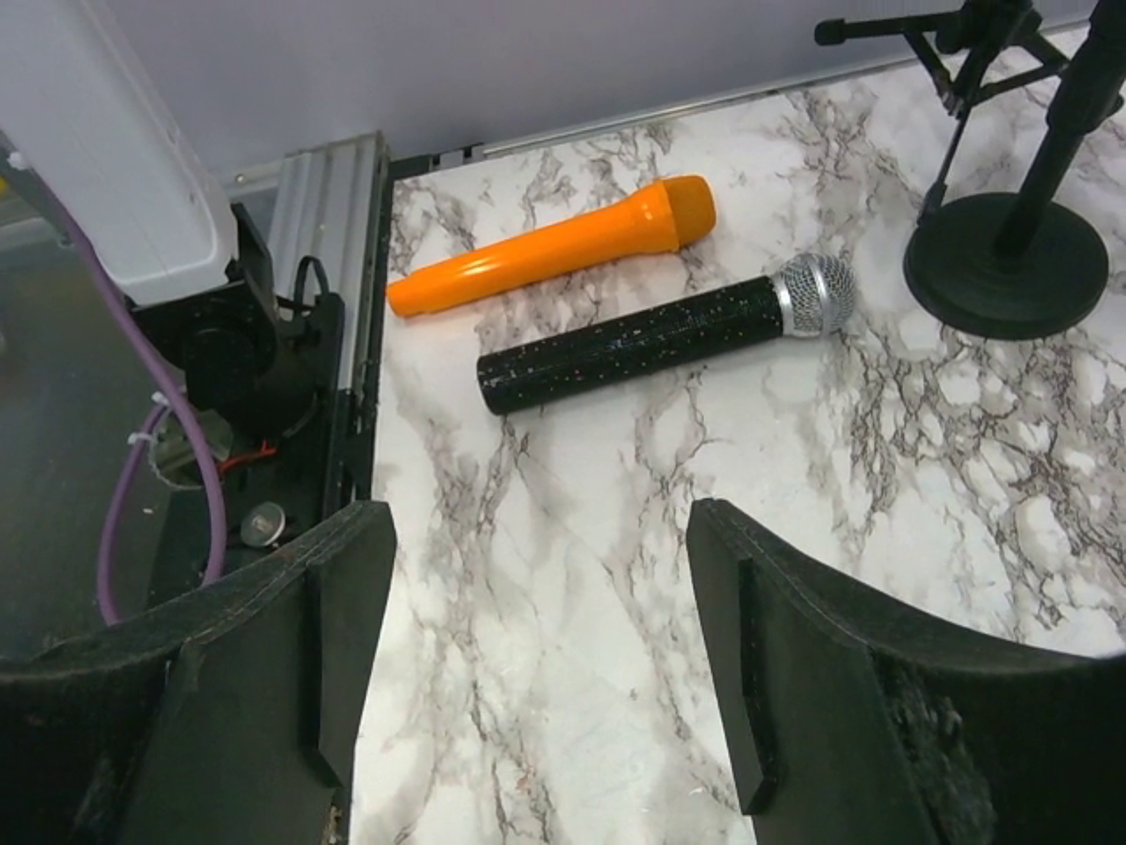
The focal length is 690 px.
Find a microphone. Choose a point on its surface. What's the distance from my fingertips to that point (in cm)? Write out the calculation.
Where the fingertips would meet: at (539, 517), depth ≈ 14.9 cm
Microphone: at (806, 300), depth ≈ 39.7 cm
Ahead = object depth - fingertip depth = 39.7 - 14.9 = 24.8 cm
Right of the fingertips ≈ 14.4 cm
Down from the fingertips ≈ -9.2 cm
Distance = sqrt(ahead^2 + right^2 + down^2) = sqrt(24.8^2 + 14.4^2 + (-9.2)^2) = 30.1 cm
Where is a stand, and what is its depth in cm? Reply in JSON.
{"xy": [1003, 264], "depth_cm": 41.0}
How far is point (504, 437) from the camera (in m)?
0.439
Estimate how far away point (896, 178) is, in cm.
48.2
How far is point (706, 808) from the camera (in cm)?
31.6
